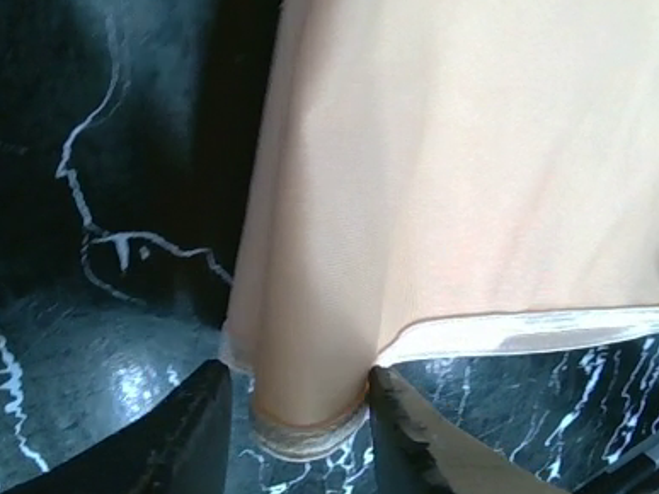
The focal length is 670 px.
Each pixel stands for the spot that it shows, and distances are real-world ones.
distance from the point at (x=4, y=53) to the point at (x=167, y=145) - 1.3 inches.
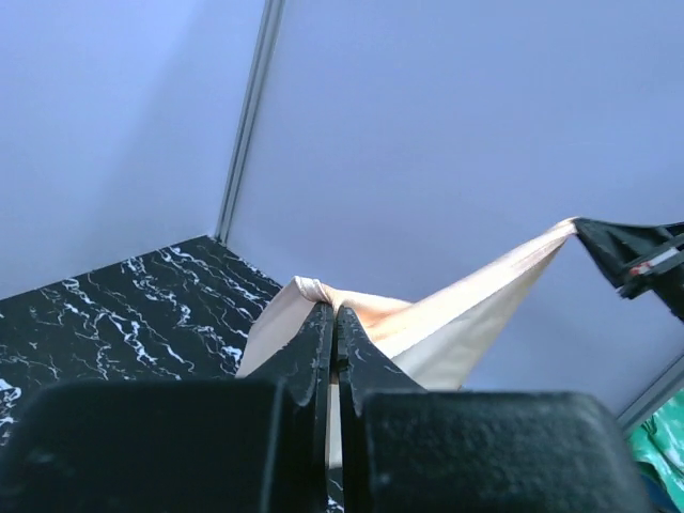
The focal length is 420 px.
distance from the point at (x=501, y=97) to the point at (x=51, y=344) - 35.2 inches.
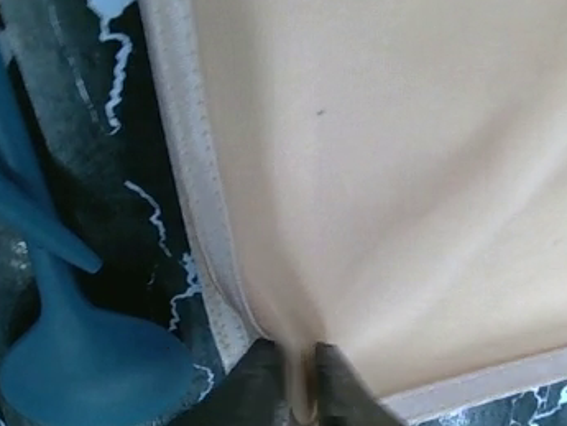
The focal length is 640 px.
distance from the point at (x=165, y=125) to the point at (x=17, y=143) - 1.0 inches.
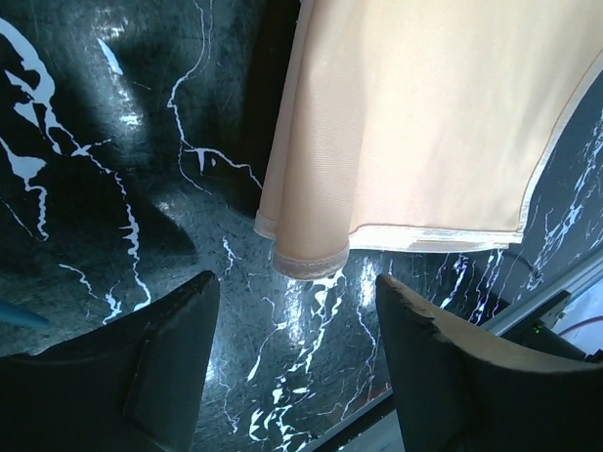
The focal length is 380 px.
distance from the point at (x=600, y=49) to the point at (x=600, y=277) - 18.8 inches.
